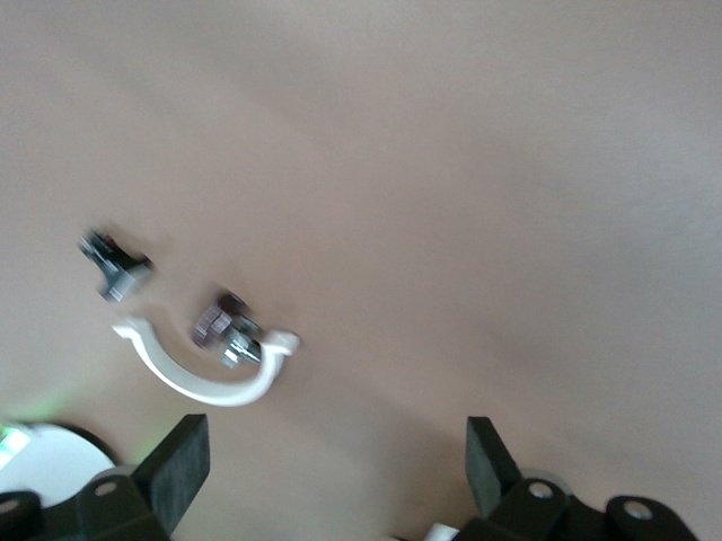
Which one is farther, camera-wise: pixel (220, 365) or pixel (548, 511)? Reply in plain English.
Pixel (220, 365), it's more distant.

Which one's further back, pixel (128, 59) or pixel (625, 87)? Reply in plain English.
Looks like pixel (128, 59).

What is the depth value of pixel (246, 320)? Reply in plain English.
44.5 cm, roughly.

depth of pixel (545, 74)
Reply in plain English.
It's roughly 29.9 cm from the lens.

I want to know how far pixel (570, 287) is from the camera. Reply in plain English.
The camera is 36.7 cm from pixel (570, 287).

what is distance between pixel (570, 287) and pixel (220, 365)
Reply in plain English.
It comes to 36.9 cm.

